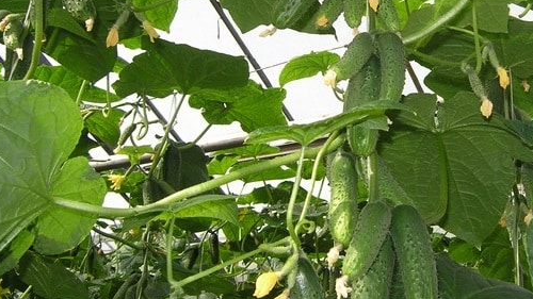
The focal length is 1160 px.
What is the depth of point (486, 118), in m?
1.143
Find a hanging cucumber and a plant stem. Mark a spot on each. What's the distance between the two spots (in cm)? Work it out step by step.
Hanging cucumber: pixel (415, 266), depth: about 85.9 cm
Plant stem: pixel (190, 189), depth: about 90.2 cm
Difference in the image plane: about 18.3 cm
Depth difference = 90.2 - 85.9 = 4.3 cm
Total distance = sqrt(difference in the image plane^2 + depth difference^2) = sqrt(18.3^2 + 4.3^2) = 18.8 cm
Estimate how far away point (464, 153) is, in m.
1.207
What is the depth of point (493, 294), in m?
1.033
